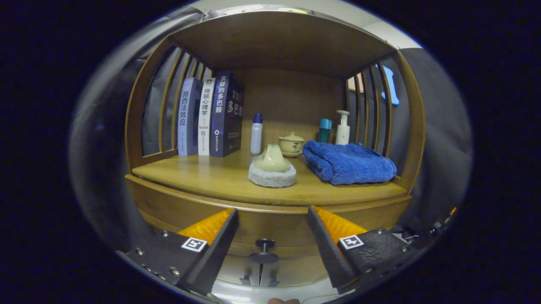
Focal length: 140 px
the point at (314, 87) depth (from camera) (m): 0.44
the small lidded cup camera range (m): 0.38
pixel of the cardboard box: No cardboard box in this image.
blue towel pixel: (348, 162)
